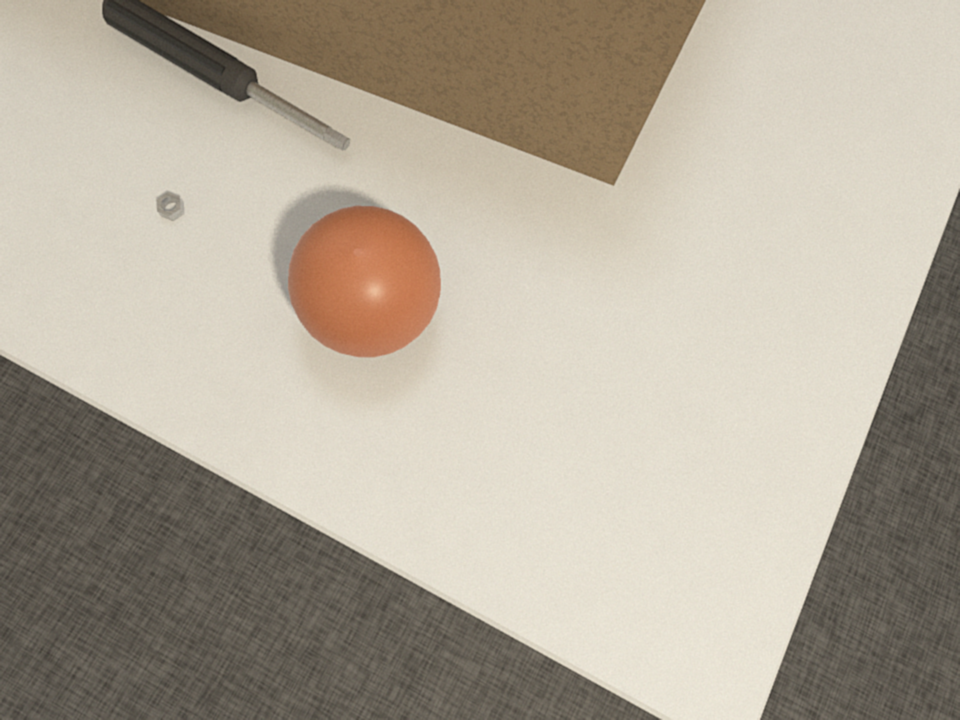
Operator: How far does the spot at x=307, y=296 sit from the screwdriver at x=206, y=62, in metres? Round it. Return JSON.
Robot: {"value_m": 0.13}
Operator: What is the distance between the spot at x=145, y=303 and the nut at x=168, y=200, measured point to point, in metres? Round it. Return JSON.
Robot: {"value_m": 0.05}
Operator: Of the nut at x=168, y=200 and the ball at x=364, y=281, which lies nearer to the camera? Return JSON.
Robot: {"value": "ball"}
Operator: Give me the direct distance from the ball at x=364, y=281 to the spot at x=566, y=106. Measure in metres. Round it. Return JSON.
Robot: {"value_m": 0.11}
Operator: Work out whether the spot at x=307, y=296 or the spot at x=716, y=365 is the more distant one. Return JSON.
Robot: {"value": "spot at x=716, y=365"}
